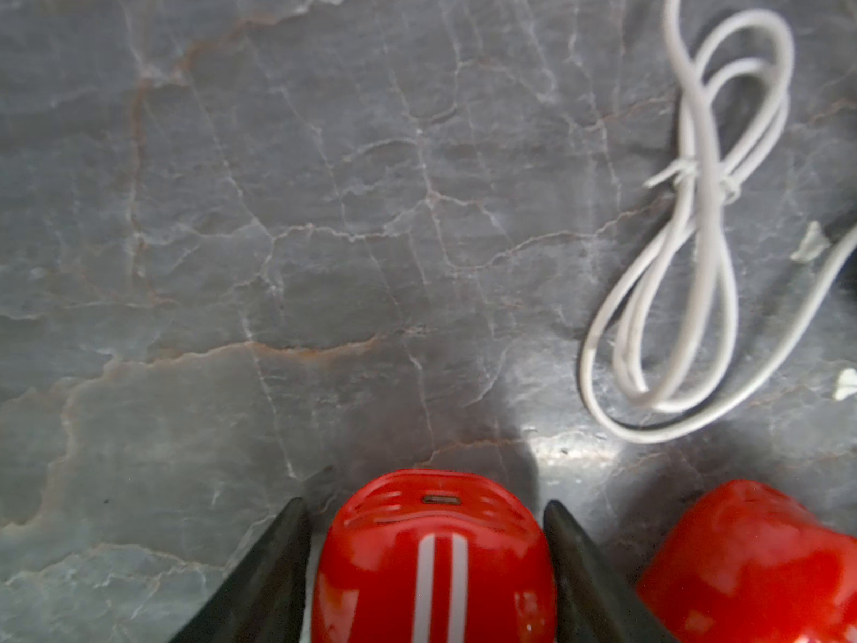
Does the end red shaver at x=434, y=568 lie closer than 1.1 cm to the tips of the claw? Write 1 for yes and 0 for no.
0

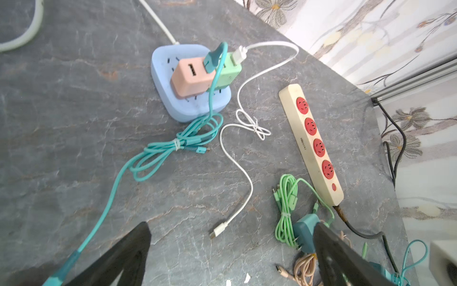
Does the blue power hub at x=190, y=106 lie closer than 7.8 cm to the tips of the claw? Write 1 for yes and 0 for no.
0

